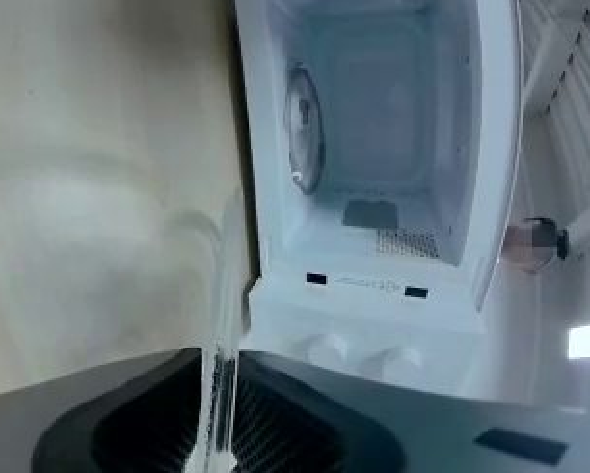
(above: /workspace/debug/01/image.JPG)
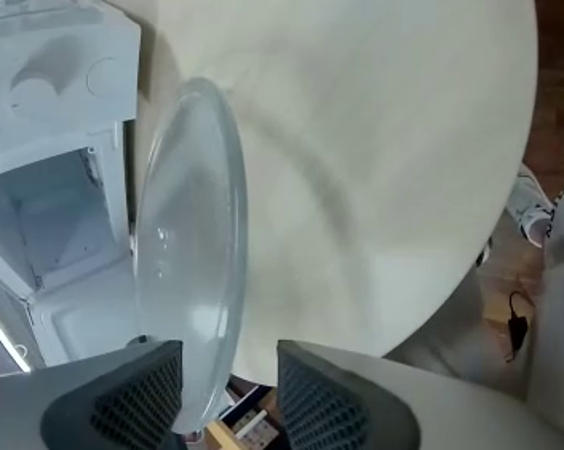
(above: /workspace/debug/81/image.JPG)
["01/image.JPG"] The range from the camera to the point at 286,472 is 8 centimeters.
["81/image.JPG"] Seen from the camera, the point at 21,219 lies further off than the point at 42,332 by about 7 centimeters.
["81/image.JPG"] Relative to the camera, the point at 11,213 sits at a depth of 32 centimeters.
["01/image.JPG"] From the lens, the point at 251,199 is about 34 centimeters away.
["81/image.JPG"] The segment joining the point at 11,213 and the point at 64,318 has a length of 27 centimeters.
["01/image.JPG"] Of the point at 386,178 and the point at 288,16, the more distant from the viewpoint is the point at 386,178.
